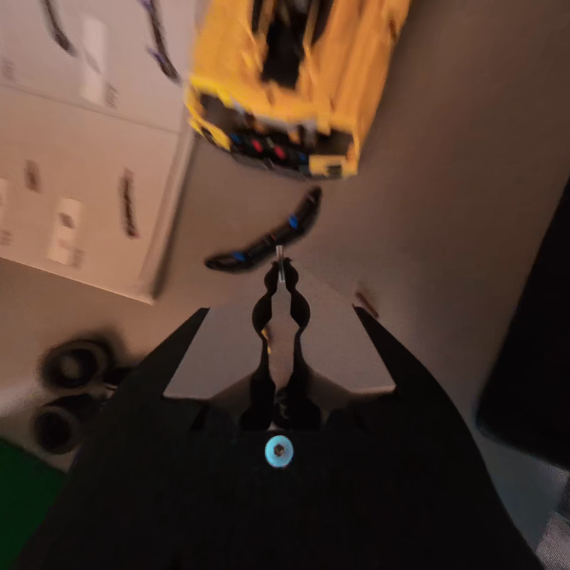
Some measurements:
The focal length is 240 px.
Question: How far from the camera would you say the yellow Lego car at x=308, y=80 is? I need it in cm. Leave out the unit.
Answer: 13.7

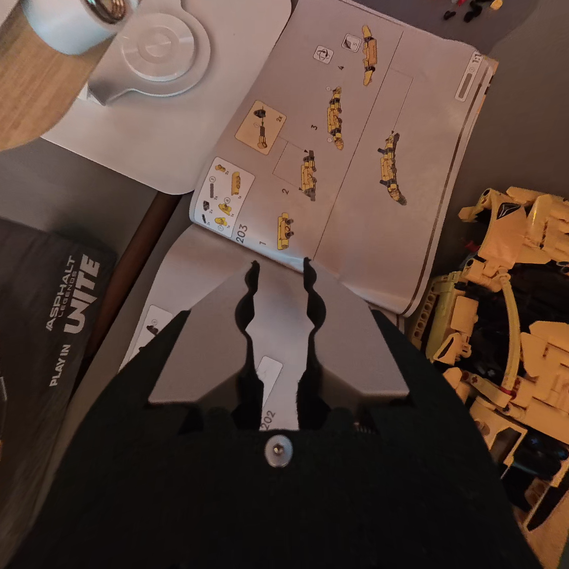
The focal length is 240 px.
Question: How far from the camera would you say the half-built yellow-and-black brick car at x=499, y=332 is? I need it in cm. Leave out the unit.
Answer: 16.1

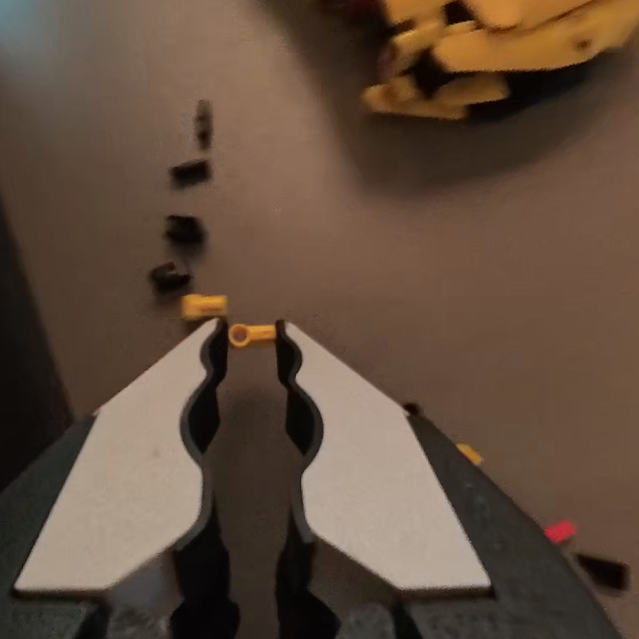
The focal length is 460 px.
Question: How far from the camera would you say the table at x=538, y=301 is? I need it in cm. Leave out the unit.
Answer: 18.1

